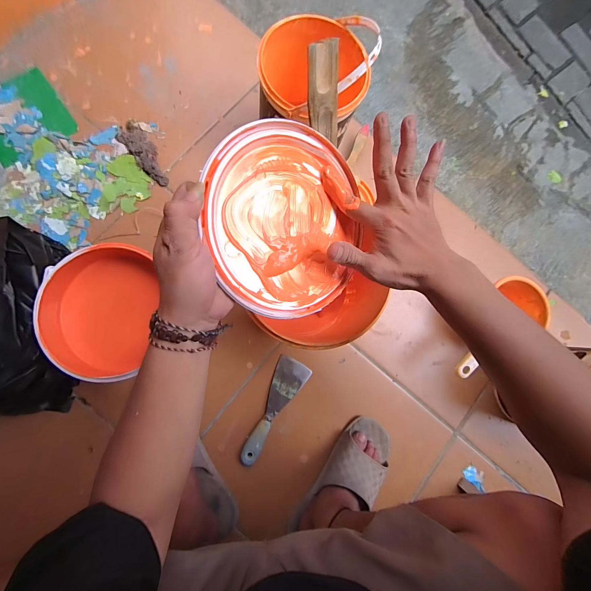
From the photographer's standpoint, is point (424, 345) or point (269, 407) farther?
point (424, 345)

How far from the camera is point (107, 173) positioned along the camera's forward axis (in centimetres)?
57.1

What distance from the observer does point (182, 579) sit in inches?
11.85

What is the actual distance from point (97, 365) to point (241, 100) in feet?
1.945

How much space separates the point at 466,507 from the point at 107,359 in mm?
478

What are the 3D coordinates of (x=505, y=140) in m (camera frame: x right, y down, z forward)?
(0.574, -0.424, 0.816)

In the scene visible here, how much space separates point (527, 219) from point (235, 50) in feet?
2.578

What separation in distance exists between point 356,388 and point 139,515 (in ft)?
1.409

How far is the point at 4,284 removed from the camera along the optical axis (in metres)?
0.364

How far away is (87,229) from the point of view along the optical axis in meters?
0.555

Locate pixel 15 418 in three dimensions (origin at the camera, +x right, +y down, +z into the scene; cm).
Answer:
(-48.2, 21.2, 49.4)

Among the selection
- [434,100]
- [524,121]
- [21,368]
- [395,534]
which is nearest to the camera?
[395,534]

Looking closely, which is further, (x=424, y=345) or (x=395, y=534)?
(x=424, y=345)

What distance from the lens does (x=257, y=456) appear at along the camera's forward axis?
0.533 metres

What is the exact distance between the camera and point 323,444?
0.576 metres

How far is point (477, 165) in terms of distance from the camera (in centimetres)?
73.2

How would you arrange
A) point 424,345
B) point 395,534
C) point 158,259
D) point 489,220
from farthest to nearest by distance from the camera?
point 489,220
point 424,345
point 395,534
point 158,259

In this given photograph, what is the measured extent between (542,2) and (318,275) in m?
1.499

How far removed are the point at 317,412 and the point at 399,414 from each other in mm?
168

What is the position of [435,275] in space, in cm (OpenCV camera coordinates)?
(13.0, -1.9, 27.7)

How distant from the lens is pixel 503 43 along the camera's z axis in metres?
1.051

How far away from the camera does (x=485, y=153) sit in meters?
0.756

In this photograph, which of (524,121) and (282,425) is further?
(524,121)
